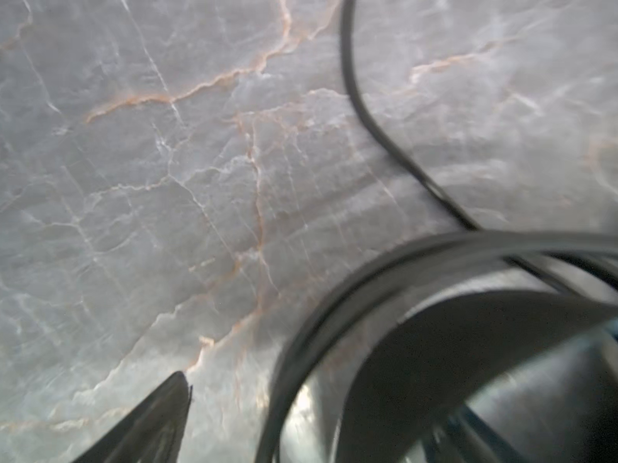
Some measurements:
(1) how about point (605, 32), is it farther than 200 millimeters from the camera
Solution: no
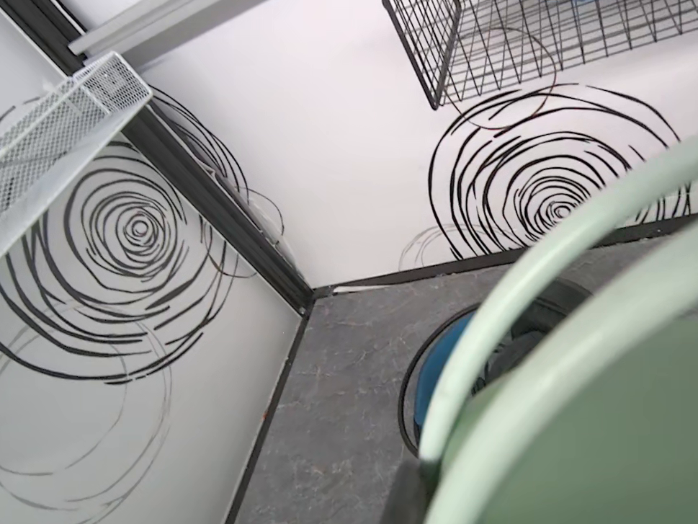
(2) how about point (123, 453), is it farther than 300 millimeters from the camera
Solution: yes
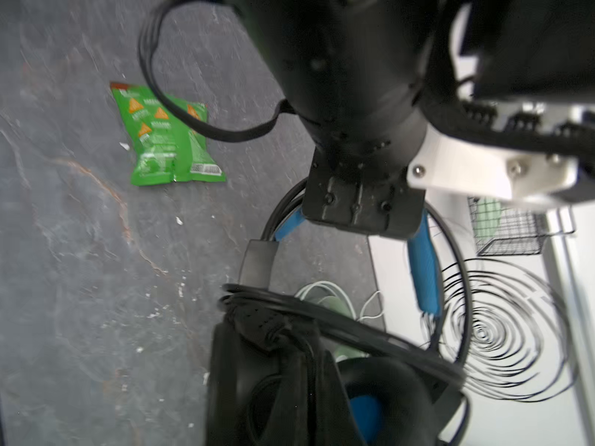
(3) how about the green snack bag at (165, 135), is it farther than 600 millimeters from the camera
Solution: no
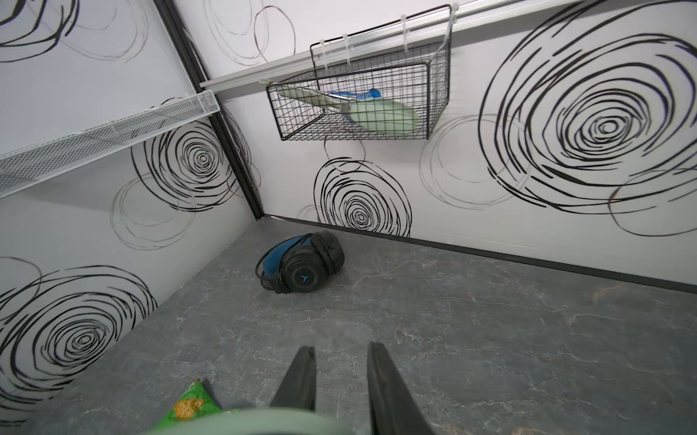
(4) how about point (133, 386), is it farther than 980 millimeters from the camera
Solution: no
